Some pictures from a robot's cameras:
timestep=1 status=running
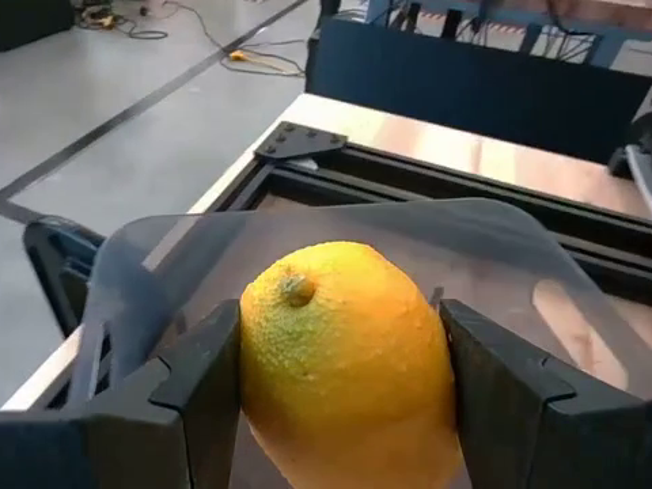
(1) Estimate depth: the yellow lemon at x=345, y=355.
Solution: 82mm
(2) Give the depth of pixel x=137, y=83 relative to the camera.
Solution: 2432mm
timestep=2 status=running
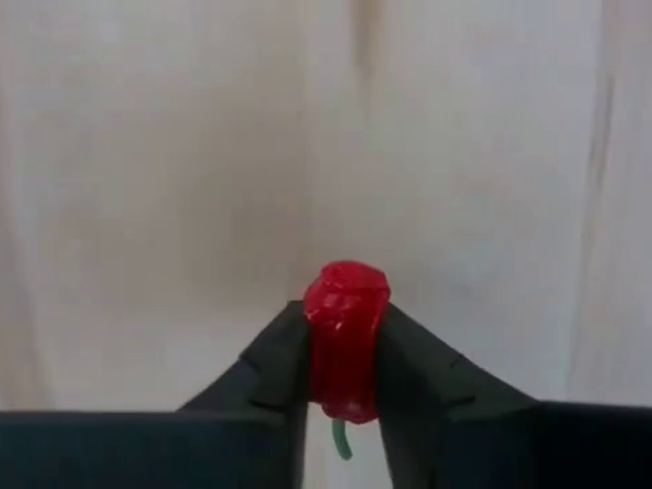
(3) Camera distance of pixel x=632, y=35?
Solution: 129mm
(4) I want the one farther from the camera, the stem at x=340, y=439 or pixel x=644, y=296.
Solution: Pixel x=644, y=296
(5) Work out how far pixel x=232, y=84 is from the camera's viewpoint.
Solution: 105mm
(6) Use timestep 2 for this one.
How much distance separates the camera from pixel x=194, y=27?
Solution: 101mm
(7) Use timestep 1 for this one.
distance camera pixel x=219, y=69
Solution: 2681mm
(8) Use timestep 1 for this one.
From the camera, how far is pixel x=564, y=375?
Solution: 70mm
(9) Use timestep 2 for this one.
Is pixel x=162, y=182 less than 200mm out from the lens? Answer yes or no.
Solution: Yes
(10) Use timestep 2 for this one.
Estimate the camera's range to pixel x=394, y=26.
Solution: 112mm
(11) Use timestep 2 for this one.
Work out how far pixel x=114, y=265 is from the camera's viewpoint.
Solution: 107mm
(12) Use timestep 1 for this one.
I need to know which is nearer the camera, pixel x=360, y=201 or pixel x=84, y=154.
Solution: Pixel x=360, y=201
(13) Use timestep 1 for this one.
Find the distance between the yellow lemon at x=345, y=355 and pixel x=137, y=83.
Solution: 2746mm
